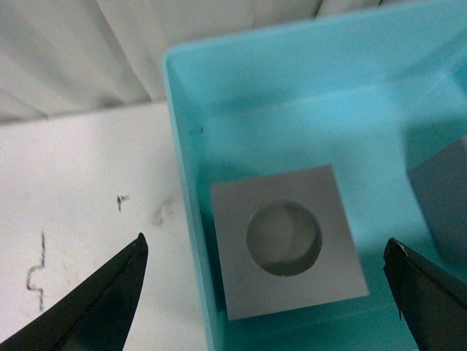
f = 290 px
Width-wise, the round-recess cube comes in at 0.087 m.
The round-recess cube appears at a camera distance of 0.203 m.
